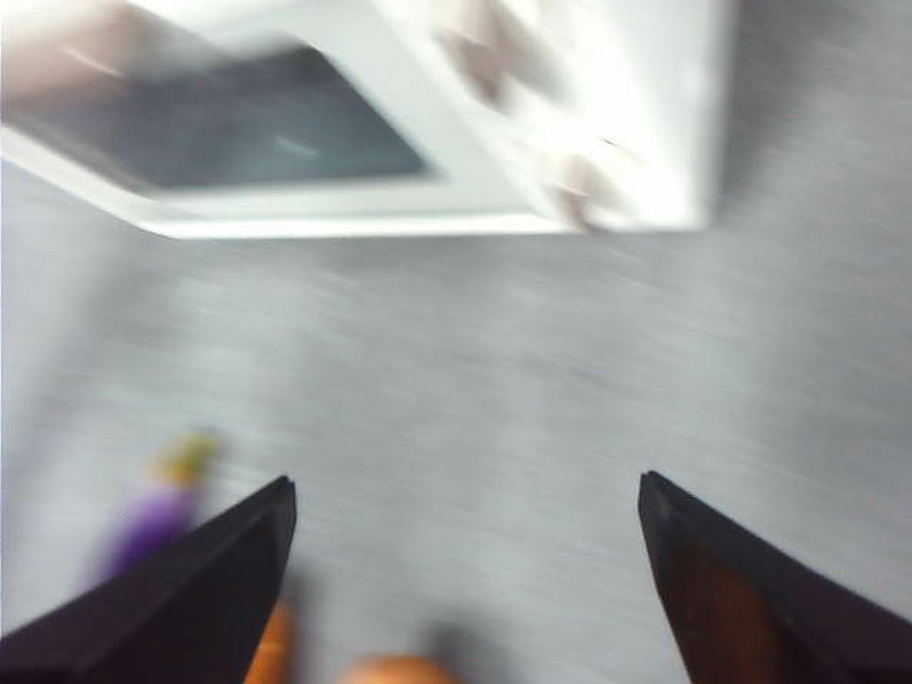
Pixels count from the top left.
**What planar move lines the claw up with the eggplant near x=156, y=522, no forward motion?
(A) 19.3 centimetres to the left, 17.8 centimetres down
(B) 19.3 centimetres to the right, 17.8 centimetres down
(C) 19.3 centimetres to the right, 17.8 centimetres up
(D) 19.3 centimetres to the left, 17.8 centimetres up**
(A)

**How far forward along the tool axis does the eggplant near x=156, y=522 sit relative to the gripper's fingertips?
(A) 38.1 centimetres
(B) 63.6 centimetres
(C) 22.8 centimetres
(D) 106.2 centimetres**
(C)

